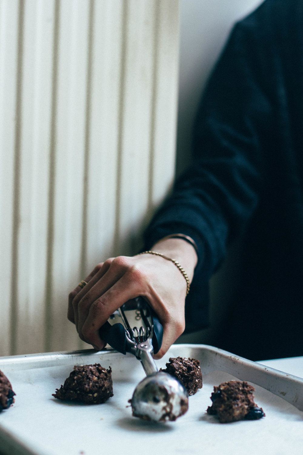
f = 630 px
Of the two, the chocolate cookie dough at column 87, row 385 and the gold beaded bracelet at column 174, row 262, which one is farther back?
the gold beaded bracelet

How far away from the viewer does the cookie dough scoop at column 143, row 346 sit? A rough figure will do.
~60 cm

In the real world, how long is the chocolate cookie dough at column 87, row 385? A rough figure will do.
~5 cm

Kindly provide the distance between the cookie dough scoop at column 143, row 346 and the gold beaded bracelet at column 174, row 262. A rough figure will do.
~18 cm

